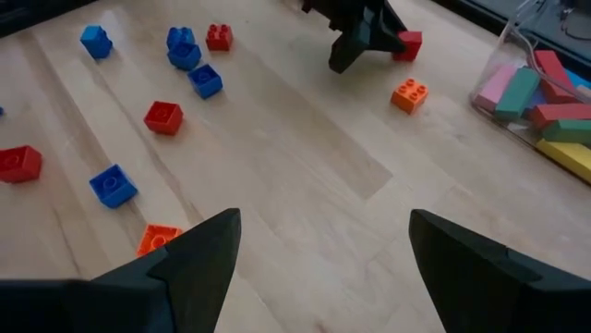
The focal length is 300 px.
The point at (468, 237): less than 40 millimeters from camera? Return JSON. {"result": false}
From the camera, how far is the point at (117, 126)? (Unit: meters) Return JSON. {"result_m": 0.374}
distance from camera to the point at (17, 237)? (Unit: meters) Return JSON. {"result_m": 0.304}
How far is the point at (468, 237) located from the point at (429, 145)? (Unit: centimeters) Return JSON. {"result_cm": 29.5}
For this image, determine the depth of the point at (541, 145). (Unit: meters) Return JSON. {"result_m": 0.334}
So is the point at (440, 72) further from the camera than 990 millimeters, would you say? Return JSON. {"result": false}
